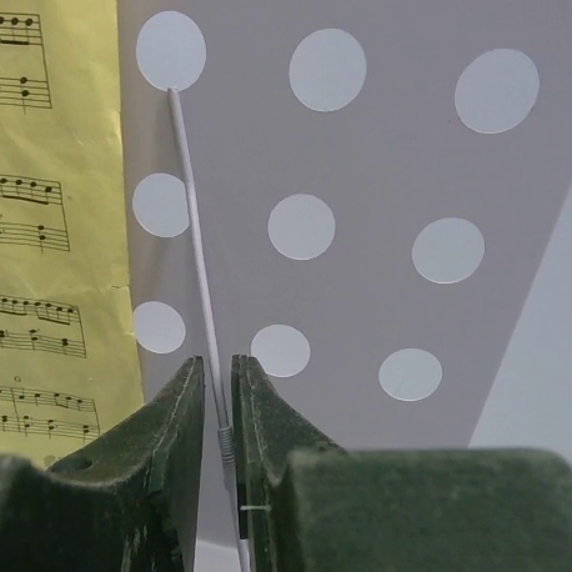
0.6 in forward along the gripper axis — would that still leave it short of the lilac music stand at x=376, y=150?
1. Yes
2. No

1

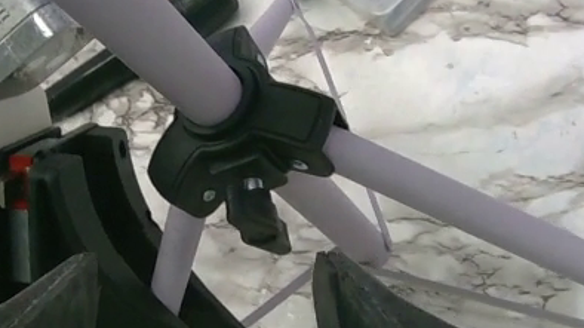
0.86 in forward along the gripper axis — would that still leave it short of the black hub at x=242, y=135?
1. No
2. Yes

2

